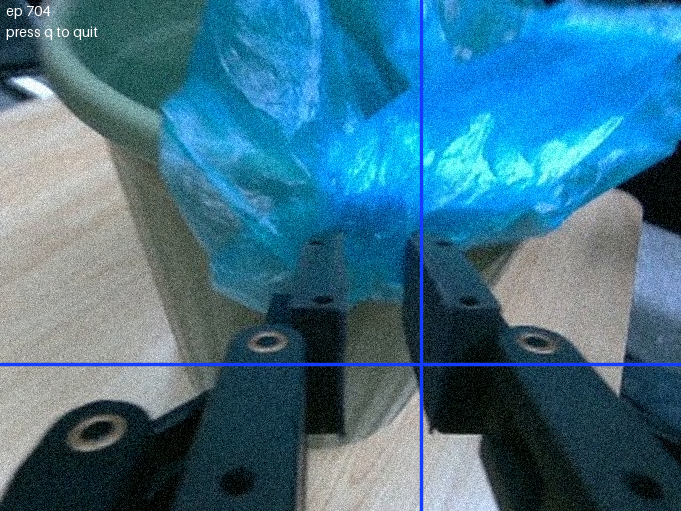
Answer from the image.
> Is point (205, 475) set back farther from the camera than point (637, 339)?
No.
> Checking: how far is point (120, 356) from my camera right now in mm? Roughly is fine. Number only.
283
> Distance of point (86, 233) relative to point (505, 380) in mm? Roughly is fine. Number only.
364
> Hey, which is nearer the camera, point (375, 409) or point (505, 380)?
point (505, 380)
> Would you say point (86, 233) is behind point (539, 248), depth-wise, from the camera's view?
No.
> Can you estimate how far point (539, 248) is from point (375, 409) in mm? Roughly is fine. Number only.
257
